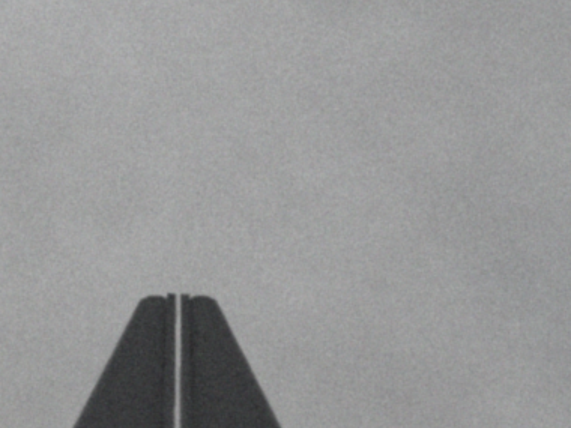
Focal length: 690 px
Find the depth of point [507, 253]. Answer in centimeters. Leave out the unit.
18.2

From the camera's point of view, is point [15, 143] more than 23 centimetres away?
no

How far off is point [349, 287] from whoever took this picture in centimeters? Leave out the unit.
17.5

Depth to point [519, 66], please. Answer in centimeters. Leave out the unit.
20.1

